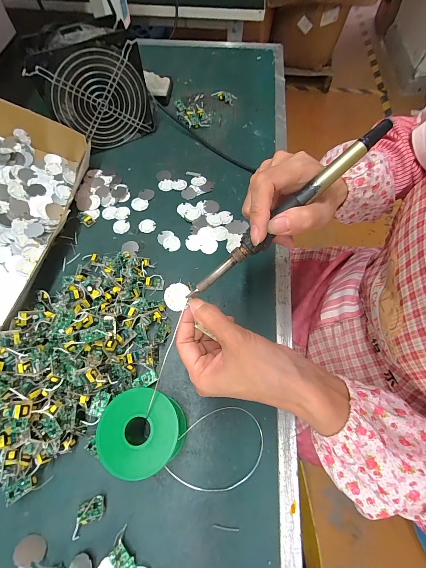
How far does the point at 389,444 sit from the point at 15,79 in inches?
34.70

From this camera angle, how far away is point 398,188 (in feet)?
1.12

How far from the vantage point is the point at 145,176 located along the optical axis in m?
0.46

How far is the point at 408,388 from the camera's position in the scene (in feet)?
1.04

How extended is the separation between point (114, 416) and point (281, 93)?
620mm

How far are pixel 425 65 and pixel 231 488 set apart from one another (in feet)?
7.90

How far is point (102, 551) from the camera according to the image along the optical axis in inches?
9.94

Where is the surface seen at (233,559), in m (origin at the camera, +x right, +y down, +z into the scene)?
(0.019, 0.253, 0.252)

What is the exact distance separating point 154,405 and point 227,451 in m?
0.10

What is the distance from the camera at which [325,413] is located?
212mm

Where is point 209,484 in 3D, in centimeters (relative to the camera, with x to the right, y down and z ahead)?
(-0.3, 20.1, 27.5)

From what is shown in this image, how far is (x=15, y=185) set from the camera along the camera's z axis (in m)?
0.40

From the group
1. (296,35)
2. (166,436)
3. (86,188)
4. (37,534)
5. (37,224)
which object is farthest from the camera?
(296,35)

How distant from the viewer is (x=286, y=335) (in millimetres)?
341

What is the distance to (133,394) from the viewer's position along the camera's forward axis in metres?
0.25

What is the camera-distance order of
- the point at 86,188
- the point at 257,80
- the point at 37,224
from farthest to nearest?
the point at 257,80
the point at 86,188
the point at 37,224

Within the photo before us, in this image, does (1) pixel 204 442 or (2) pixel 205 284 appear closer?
(2) pixel 205 284

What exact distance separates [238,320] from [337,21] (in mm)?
1962

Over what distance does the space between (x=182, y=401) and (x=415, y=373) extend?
232 mm

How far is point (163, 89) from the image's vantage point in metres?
0.52

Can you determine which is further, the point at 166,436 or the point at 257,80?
the point at 257,80

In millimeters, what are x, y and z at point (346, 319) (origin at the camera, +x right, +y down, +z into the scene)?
(190, 50, 390)

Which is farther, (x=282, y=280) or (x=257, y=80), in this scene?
(x=257, y=80)
